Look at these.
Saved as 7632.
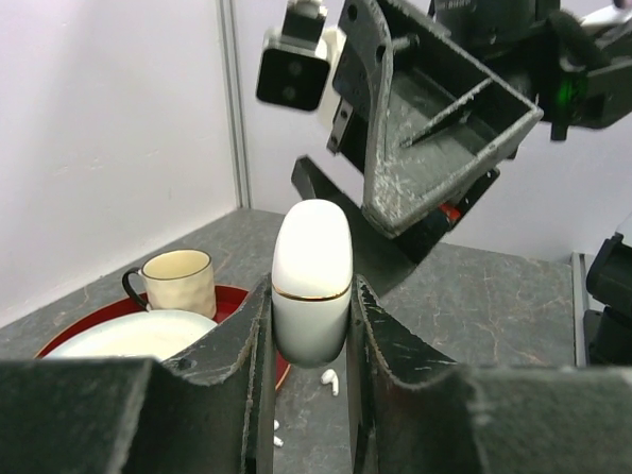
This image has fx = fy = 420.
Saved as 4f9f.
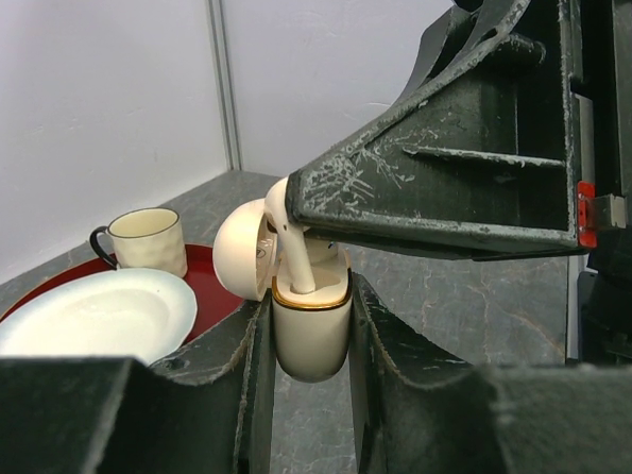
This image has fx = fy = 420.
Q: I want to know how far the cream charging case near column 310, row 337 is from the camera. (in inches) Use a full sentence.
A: The distance from the camera to the cream charging case near column 310, row 337 is 4.2in.
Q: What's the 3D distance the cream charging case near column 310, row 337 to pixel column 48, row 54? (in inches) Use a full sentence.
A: Taking depth into account, the cream charging case near column 310, row 337 and pixel column 48, row 54 are 27.9in apart.
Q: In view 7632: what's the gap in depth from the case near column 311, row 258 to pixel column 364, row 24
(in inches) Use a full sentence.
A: Seen from the camera, pixel column 364, row 24 lies further off than the case near column 311, row 258 by about 2.8in.
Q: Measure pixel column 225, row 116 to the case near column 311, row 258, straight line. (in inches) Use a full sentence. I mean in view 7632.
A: Going straight from pixel column 225, row 116 to the case near column 311, row 258 covers 35.9in.
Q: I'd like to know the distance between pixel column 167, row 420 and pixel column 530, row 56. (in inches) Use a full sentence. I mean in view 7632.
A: Measured in 3D, the distance from pixel column 167, row 420 to pixel column 530, row 56 is 11.6in.
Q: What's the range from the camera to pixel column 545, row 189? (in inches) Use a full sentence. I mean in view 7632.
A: Seen from the camera, pixel column 545, row 189 lies at a depth of 28.3in.
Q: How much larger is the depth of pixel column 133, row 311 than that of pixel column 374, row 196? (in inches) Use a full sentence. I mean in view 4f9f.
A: From the viewpoint, pixel column 133, row 311 is farther than pixel column 374, row 196 by approximately 14.9in.
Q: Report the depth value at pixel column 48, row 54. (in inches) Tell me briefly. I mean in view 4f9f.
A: Pixel column 48, row 54 sits 24.2in from the camera.
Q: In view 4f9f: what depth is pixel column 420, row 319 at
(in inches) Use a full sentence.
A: Looking through the camera, pixel column 420, row 319 is about 19.4in away.
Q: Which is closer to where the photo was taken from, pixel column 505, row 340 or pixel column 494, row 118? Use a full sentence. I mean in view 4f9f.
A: Between pixel column 494, row 118 and pixel column 505, row 340, the nearer to the camera turns out to be pixel column 494, row 118.
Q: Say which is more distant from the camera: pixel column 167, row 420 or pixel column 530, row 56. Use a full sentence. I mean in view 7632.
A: Given pixel column 167, row 420 and pixel column 530, row 56, the farther one from the lens is pixel column 530, row 56.
